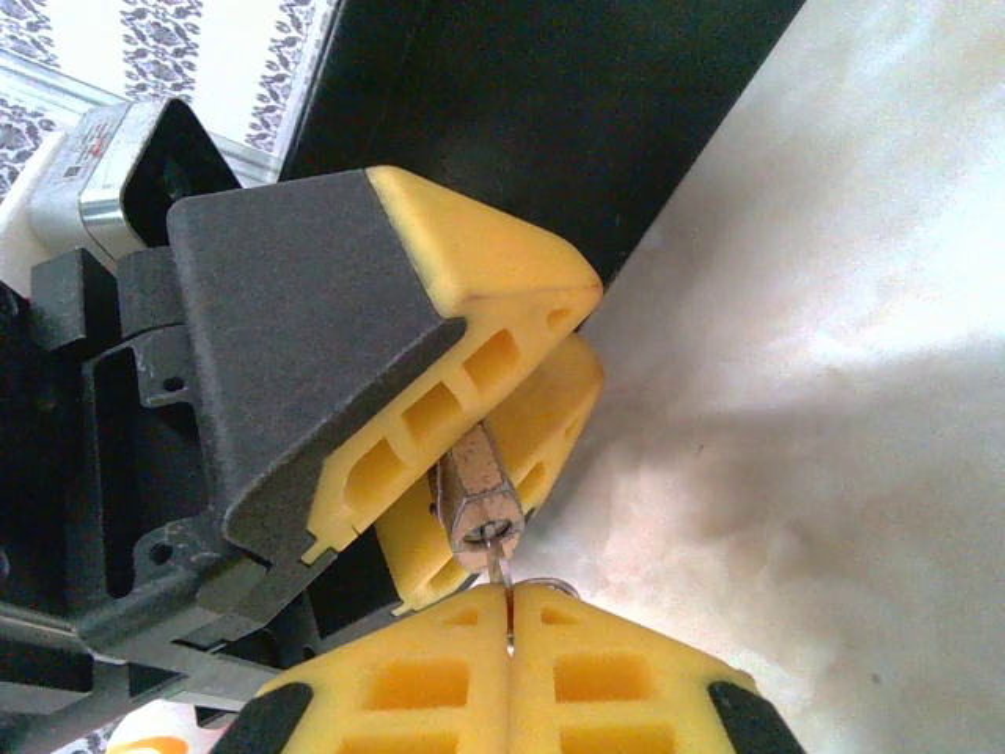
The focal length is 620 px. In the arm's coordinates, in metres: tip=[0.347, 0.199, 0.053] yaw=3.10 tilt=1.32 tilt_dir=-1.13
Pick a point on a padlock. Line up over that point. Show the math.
Padlock: at (475, 495)
Spot straight below the gripper: (506, 617)
Offset right in the picture ≈ 0.006 m, after correcting for the viewing angle (in raw pixels, the point is left of the landing spot)
Offset up in the picture ≈ 0.015 m
Picture right, in the arm's axes = (cos(yaw), sin(yaw)) = (cos(3.10), sin(3.10)) = (-0.999, 0.042)
Picture up, in the arm's axes = (-sin(yaw), cos(yaw)) = (-0.042, -0.999)
Move = offset right · picture right + offset up · picture up = 0.006 · (-0.999, 0.042) + 0.015 · (-0.042, -0.999) = (-0.007, -0.015) m
Goal = tip + move = (0.347, 0.199) + (-0.007, -0.015) = (0.340, 0.184) m
Distance to move = √((-0.007)² + (-0.015)²) = 0.017 m
Lined up before the move (within 0.02 m)? 0.017 < 0.02, so yes
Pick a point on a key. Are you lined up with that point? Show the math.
Key: at (506, 569)
Spot straight below the gripper: (506, 617)
Offset right in the picture ≈ -0.004 m
Offset up in the picture ≈ 0.009 m
Picture right, in the arm's axes = (cos(yaw), sin(yaw)) = (cos(3.10), sin(3.10)) = (-0.999, 0.042)
Picture up, in the arm's axes = (-sin(yaw), cos(yaw)) = (-0.042, -0.999)
Move = offset right · picture right + offset up · picture up = -0.004 · (-0.999, 0.042) + 0.009 · (-0.042, -0.999) = (0.004, -0.009) m
Goal = tip + move = (0.347, 0.199) + (0.004, -0.009) = (0.351, 0.190) m
Distance to move = √(0.004² + (-0.009)²) = 0.010 m
Lined up (within 0.02 m)? 0.010 < 0.02, so yes
